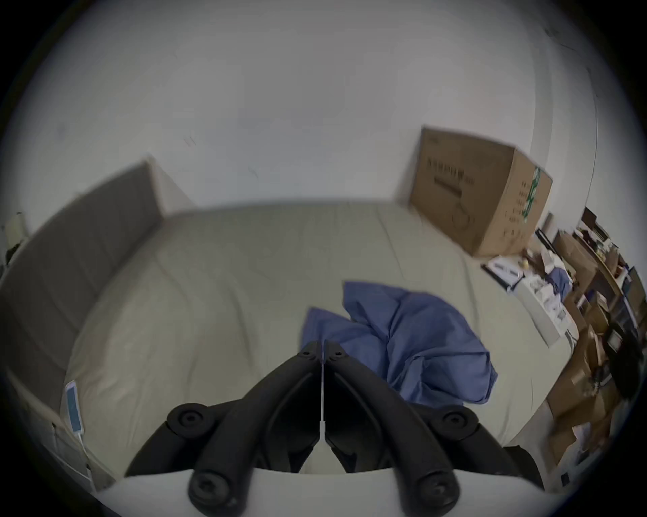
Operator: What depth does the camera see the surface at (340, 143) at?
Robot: 0.851 m from the camera.
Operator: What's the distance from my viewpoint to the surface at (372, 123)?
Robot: Around 0.801 m.
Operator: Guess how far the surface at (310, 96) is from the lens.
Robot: Somewhere near 0.678 m.
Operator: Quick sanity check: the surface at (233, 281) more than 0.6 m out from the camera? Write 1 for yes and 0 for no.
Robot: 0
